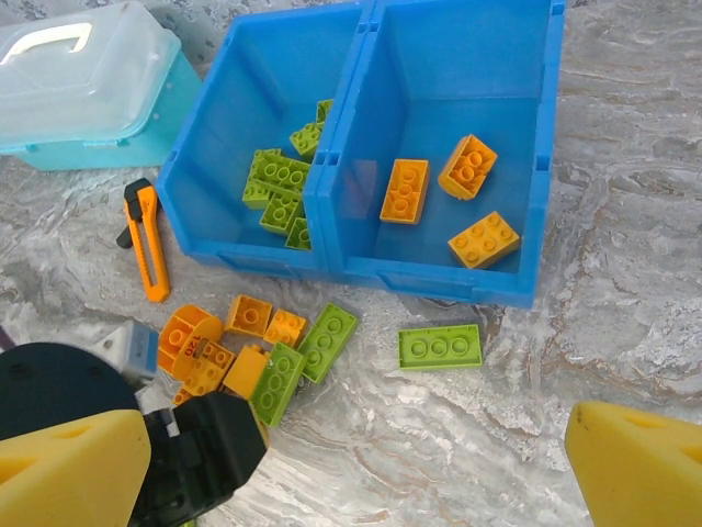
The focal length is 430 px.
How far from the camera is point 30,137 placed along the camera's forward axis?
0.512 meters

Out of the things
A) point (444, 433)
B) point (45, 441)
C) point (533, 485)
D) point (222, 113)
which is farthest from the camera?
point (222, 113)

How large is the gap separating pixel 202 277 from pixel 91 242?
0.184m

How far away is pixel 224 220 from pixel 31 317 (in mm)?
280

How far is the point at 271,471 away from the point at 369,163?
26.9cm

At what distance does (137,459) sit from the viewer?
90 millimetres

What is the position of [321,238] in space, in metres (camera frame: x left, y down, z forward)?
(0.023, -0.019, 0.325)

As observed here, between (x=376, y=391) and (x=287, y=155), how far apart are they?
0.277 m

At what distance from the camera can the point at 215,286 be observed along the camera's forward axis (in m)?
0.439

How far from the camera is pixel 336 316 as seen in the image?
37.6 cm

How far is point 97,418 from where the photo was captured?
0.277 feet

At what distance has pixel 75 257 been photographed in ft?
1.706

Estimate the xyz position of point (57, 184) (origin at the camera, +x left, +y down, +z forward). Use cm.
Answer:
(41.1, -11.0, 59.0)

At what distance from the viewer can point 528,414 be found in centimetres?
30.9

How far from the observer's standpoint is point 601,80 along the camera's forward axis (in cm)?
40.4

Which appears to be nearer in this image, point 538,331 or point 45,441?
point 45,441

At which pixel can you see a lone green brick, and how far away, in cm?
(440,347), 33.7 cm

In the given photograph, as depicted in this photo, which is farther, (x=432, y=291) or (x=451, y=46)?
(x=451, y=46)
